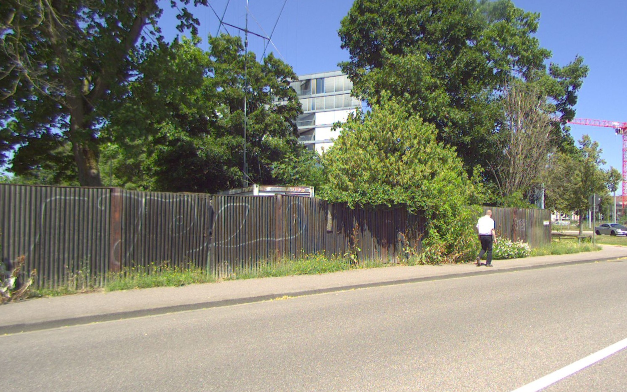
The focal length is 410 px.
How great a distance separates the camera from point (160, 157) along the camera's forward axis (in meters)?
30.2

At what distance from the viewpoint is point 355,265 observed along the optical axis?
1208cm

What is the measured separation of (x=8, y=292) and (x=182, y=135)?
21.0 metres

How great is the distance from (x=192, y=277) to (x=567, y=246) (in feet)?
57.7

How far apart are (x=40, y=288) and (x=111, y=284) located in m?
1.19

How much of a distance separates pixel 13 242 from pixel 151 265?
2.50 metres

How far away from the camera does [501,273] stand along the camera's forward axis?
37.0ft

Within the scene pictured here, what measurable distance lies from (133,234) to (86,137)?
27.5ft

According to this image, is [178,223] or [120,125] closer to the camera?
[178,223]

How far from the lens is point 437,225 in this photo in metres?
14.9

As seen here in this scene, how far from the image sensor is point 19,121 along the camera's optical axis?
47.9ft

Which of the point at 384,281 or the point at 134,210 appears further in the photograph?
the point at 384,281

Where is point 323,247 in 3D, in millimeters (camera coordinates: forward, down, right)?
(12024, 1460, 298)

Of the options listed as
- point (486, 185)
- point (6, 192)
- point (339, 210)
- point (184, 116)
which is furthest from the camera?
point (184, 116)

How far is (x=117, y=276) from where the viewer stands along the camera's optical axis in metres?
8.64

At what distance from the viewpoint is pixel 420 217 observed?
14502 mm

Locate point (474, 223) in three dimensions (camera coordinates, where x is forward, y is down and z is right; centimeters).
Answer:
(1322, 86, 532)

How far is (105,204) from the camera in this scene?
8825 mm

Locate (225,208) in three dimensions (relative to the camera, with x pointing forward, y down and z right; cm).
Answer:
(1025, 32, -218)

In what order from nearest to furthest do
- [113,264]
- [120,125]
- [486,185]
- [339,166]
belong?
[113,264] → [120,125] → [339,166] → [486,185]

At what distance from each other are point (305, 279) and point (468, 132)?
549 inches

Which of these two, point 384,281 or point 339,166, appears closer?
point 384,281

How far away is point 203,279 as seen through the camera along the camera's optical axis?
937cm
